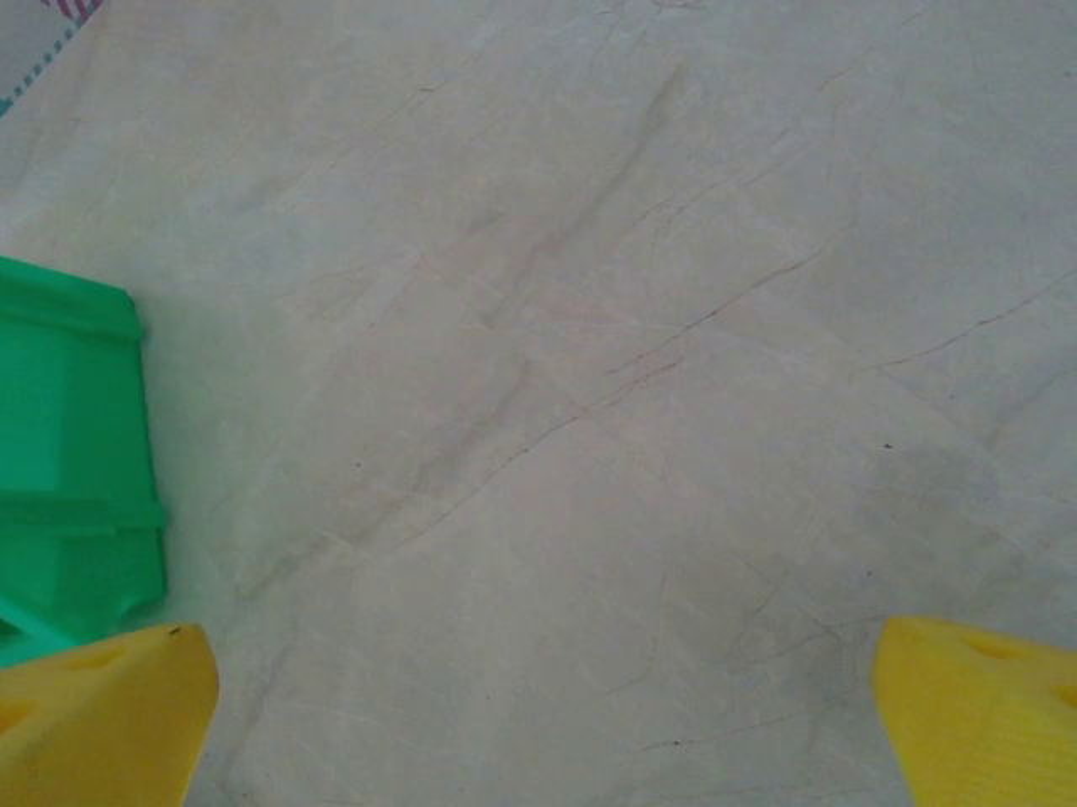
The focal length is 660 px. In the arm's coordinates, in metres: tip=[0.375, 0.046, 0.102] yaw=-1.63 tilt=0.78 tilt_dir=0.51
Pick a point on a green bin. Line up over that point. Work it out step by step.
Green bin: at (68, 454)
Going straight down, the gripper lands at: (703, 594)
Offset right in the picture ~ -0.237 m
Offset up in the picture ~ 0.046 m
Picture right, in the arm's axes = (cos(yaw), sin(yaw)) = (cos(-1.63), sin(-1.63)) = (-0.059, -0.998)
Picture up, in the arm's axes = (-sin(yaw), cos(yaw)) = (0.998, -0.059)
Move = offset right * picture right + offset up * picture up = -0.237 * (-0.059, -0.998) + 0.046 * (0.998, -0.059) = (0.060, 0.234) m
Target = tip + move = (0.375, 0.046) + (0.060, 0.234) = (0.435, 0.280) m
Distance to move = sqrt(0.060**2 + 0.234**2) = 0.242 m
Already lined up (within 0.02 m)? 0.242 >= 0.02, so no
